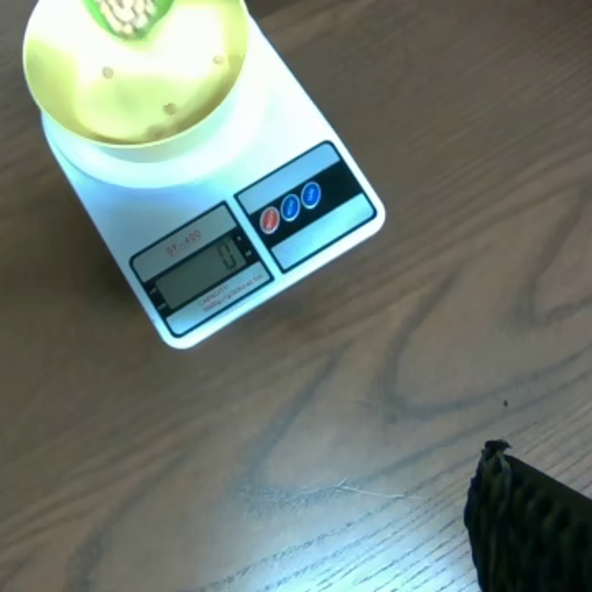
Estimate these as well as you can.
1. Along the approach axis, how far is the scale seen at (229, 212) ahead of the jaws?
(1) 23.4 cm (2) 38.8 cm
(1)
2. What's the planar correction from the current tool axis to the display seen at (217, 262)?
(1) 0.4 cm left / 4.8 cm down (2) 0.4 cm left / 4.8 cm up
(1)
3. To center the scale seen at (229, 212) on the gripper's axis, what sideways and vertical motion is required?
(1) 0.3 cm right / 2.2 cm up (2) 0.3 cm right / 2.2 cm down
(2)
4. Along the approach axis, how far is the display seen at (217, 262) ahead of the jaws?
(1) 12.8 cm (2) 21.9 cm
(2)
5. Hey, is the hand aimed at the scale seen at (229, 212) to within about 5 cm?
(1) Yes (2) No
(1)
